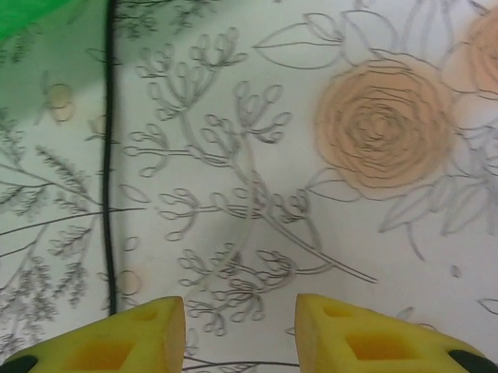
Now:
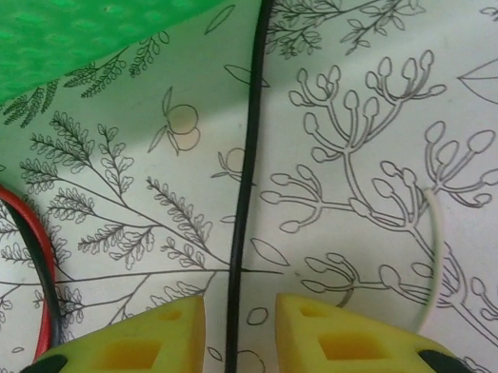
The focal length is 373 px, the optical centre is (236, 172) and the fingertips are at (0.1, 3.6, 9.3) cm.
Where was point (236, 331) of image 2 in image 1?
[113, 258]
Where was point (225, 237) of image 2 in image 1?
[100, 186]
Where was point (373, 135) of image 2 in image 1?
[200, 96]
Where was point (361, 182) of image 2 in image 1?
[194, 132]
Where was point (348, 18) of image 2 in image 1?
[174, 5]
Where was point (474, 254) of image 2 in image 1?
[274, 177]
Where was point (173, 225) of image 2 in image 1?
[61, 182]
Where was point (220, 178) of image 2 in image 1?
[92, 140]
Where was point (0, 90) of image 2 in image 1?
out of view
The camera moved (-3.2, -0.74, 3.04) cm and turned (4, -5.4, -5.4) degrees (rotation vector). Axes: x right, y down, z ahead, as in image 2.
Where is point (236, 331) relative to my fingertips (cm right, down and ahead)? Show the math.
Match in image 1: (113, 258)
Lens distortion: small
With the camera's turn undone = (113, 258) rotated by (-4, 5.4, 5.4) degrees = (141, 273)
Disparity in x = 141 − 236 = -95 px
Pixels from centre = 141 − 236 = -95 px
Depth = (focal length × move right − pixels from centre × move ahead) / disparity = (373 × (-3.2) − (-95) × 3.04) / (-95) = (-1193.6 − (-288.8)) / (-95) = -904.8 / (-95) = 9.5 cm
Right of the camera = (x − centre x) × depth / focal length = (236 − 236) × 9.5 / 373 = 0.0 cm
Down from the camera = (y − centre y) × depth / focal length = (331 − 172) × 9.5 / 373 = 4.0 cm
From the fingertips = (right, down, depth) − fingertips = (0.0, 4.0, 9.5) − (0.1, 3.6, 9.3) = (-0.1, 0.4, 0.2) cm
Is that point where the fingertips would close? yes
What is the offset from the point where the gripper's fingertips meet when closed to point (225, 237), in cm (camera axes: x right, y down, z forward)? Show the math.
Match in image 1: (100, 186)
Lens distortion: small
With the camera's turn undone = (100, 186) rotated by (-4, 5.4, 5.4) degrees = (136, 200)
Disparity in x = 136 − 225 = -89 px
Pixels from centre = 136 − 236 = -100 px
Depth = (focal length × move right − pixels from centre × move ahead) / disparity = (373 × (-3.2) − (-100) × 3.04) / (-89) = (-1193.6 − (-304)) / (-89) = -889.6 / (-89) = 10.0 cm
Right of the camera = (x − centre x) × depth / focal length = (225 − 236) × 10.0 / 373 = -0.3 cm
Down from the camera = (y − centre y) × depth / focal length = (237 − 172) × 10.0 / 373 = 1.7 cm
From the fingertips = (right, down, depth) − fingertips = (-0.3, 1.7, 10.0) − (0.1, 3.6, 9.3) = (-0.4, -1.9, 0.7) cm
Is that point where the fingertips would close? maybe
